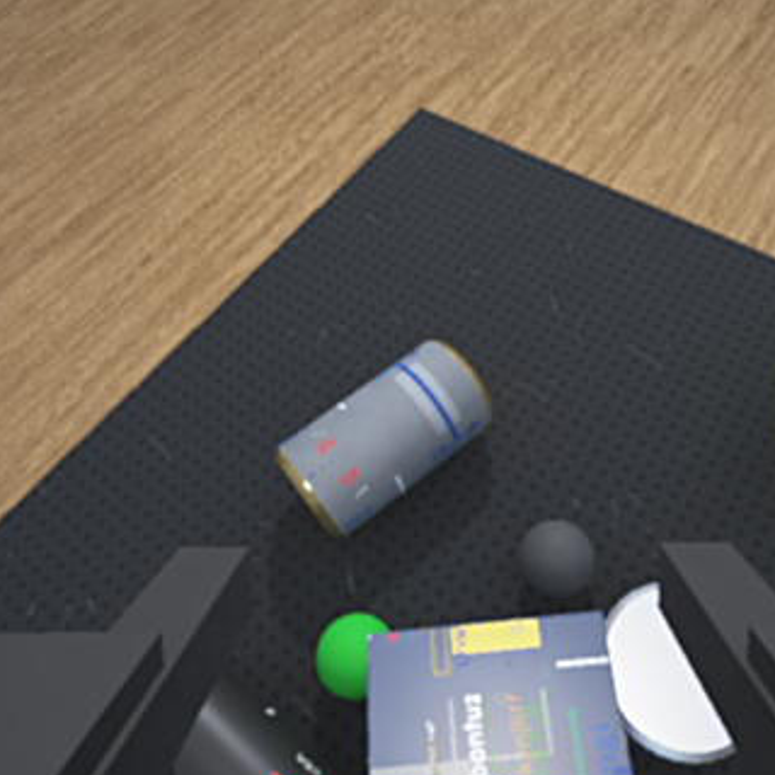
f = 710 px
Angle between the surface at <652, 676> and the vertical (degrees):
90°
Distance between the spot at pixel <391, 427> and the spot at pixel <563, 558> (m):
0.12 m
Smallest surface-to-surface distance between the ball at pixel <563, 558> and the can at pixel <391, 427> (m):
0.07 m
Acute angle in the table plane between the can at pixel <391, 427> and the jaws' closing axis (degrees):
39°
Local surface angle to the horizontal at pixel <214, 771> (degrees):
5°
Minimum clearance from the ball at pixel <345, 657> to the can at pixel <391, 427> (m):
0.04 m
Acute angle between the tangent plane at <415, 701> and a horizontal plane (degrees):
0°
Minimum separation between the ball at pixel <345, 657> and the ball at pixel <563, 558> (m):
0.08 m
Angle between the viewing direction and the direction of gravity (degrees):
31°
